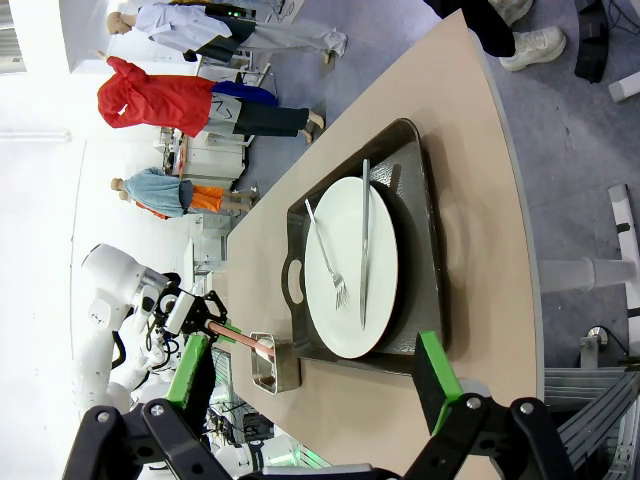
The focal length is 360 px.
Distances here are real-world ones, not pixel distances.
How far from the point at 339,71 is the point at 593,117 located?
1781 mm

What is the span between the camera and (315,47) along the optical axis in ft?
7.107

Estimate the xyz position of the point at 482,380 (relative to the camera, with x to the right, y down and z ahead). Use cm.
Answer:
(15.7, 13.0, 31.2)

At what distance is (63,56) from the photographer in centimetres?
303.7

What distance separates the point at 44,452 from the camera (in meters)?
3.172

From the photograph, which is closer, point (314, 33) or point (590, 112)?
point (590, 112)

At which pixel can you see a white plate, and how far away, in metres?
[385,279], 0.436 metres

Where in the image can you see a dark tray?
(424, 200)

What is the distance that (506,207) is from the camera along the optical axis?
0.303 m

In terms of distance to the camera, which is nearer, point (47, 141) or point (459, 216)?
point (459, 216)

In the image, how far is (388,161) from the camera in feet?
1.516

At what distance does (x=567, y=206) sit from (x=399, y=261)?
2.941ft

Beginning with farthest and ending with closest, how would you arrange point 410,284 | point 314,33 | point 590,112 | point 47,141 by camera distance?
point 47,141 > point 314,33 > point 590,112 > point 410,284

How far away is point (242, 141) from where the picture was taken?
3946 millimetres

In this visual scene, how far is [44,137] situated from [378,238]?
558.0 centimetres

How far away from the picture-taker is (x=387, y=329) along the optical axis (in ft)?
1.486

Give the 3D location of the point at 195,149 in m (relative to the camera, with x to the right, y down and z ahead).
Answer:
(-1.378, -1.070, 3.719)

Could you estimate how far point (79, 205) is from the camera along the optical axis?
419.7cm

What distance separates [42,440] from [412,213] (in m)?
5.354
